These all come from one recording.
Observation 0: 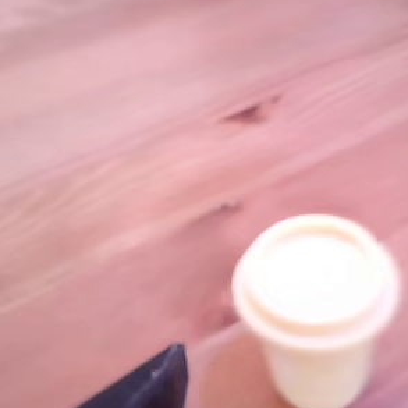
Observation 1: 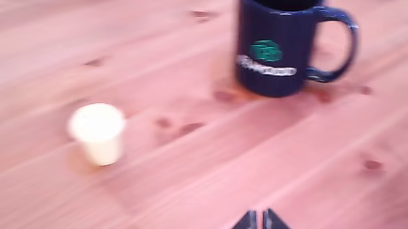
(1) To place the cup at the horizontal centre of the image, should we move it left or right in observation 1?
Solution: right
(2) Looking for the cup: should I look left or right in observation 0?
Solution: right
